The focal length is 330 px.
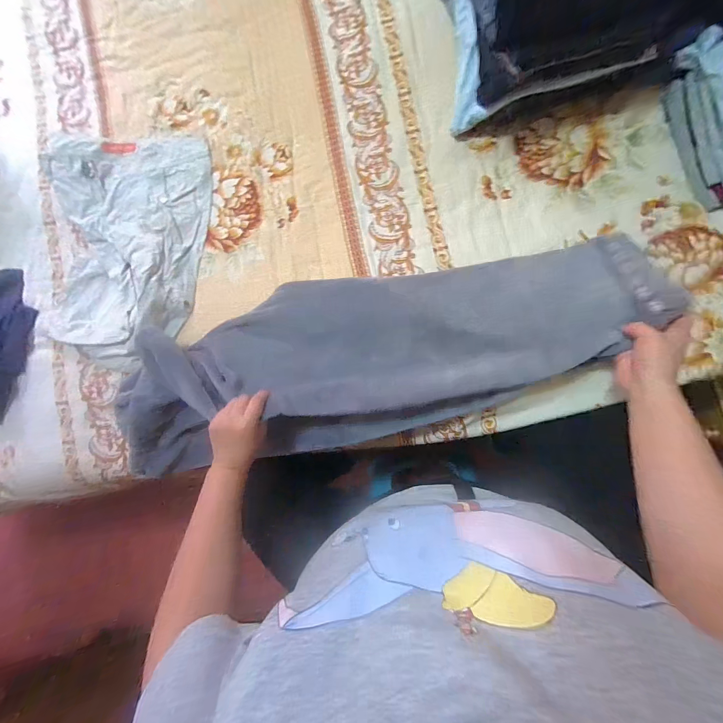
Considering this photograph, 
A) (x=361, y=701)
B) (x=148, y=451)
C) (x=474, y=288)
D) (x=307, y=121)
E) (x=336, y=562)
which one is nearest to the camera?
(x=361, y=701)

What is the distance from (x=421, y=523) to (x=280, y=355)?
0.33 metres

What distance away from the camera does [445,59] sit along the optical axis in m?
0.59

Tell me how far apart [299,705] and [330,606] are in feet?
0.17

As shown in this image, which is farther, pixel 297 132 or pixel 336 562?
pixel 297 132

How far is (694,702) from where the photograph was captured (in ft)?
0.52

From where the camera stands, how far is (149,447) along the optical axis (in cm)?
55.8

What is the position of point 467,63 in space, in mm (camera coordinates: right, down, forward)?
(178, -499, 546)

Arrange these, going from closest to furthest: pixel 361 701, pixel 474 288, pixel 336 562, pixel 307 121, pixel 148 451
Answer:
pixel 361 701
pixel 336 562
pixel 474 288
pixel 148 451
pixel 307 121

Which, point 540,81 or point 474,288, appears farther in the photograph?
point 540,81

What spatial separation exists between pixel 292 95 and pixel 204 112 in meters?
0.19

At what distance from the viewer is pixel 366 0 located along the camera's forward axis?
2.024ft

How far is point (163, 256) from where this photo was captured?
2.007ft

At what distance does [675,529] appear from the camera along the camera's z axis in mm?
323

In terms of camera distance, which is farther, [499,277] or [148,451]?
[148,451]

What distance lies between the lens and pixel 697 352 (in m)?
0.49

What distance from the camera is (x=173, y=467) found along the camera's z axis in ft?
1.89

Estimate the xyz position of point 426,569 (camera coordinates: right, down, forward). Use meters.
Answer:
(0.050, 0.159, 0.250)

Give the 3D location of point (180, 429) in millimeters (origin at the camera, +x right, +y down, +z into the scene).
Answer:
(-308, 116, 555)

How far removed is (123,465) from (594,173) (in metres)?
0.98

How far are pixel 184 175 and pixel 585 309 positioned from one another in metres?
0.76

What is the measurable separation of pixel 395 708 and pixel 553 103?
81.3cm

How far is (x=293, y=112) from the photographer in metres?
0.64
